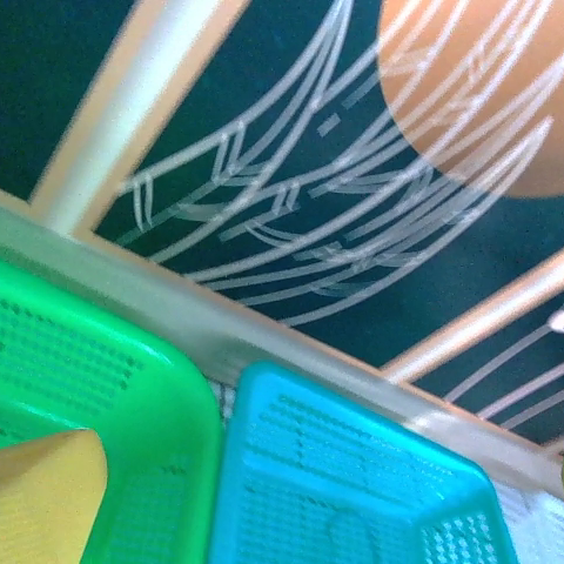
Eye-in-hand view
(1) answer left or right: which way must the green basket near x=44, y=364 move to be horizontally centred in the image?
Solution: right
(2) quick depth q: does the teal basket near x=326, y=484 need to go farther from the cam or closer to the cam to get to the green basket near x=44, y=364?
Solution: closer
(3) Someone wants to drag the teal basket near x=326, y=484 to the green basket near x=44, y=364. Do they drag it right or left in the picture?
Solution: left
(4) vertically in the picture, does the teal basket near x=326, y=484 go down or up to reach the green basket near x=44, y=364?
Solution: up
